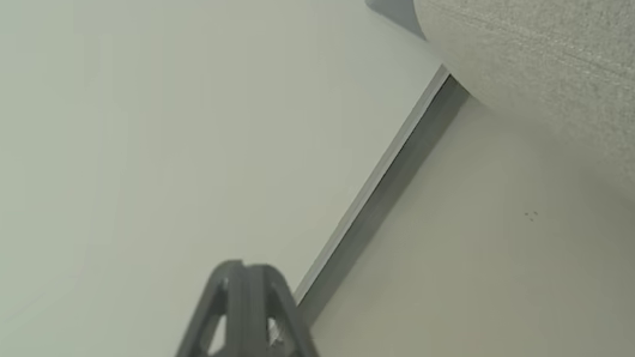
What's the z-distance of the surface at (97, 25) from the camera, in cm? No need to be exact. It's 76cm away.
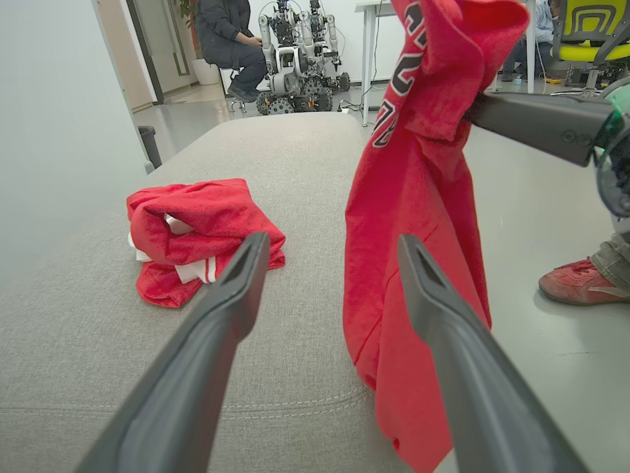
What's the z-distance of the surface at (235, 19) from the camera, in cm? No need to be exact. It's 261cm away.
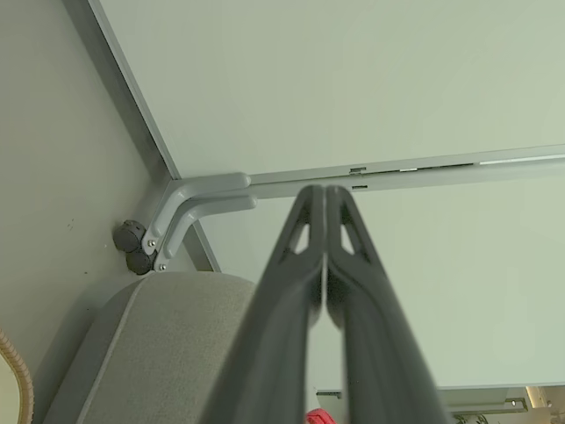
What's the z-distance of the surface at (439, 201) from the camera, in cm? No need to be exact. It's 96cm away.
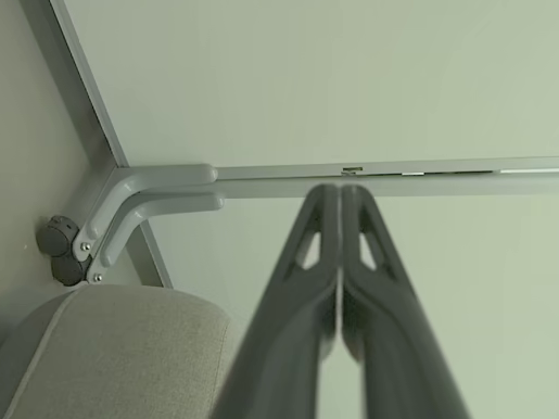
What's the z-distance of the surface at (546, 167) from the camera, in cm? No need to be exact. It's 88cm away.
